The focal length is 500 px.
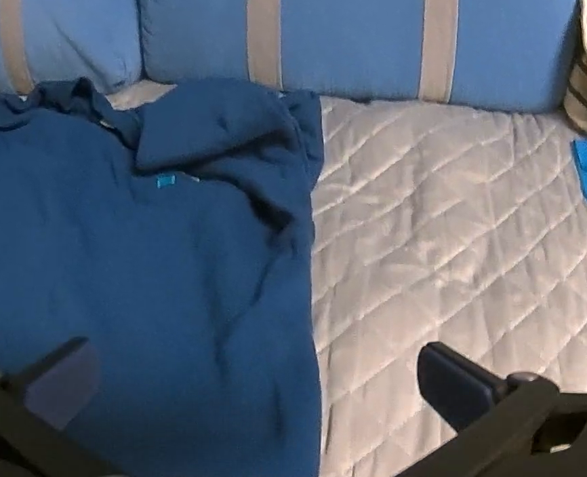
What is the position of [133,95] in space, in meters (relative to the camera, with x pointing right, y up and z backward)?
(-0.222, 0.199, -0.657)

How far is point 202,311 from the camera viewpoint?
0.399 metres

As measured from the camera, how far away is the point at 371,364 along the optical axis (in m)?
0.369

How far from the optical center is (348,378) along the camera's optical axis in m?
0.362

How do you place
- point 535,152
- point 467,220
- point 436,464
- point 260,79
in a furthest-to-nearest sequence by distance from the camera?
point 260,79
point 535,152
point 467,220
point 436,464

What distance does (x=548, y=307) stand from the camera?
39.8 centimetres

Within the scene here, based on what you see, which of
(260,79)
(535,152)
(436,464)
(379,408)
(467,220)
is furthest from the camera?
(260,79)

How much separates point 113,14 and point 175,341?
1.561 ft

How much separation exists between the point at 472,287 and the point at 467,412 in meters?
0.336

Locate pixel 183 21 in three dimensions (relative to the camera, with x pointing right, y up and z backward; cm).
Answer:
(-14.0, 28.1, -59.9)

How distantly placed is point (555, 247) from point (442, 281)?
13.2 centimetres

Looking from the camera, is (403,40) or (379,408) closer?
(379,408)

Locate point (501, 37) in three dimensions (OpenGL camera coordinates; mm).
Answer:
(257, 241, -542)

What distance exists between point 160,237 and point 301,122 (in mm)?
203

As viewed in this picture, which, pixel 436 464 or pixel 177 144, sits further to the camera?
pixel 177 144

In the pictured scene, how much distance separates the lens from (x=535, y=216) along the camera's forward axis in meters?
0.474

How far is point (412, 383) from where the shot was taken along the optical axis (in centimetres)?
35.8

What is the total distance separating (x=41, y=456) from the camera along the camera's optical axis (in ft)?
0.199

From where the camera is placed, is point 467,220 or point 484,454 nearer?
point 484,454

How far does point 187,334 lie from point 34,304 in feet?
0.482

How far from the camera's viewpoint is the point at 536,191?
0.502 m

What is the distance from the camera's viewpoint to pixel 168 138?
0.494 meters

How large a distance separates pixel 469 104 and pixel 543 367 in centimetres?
36.8
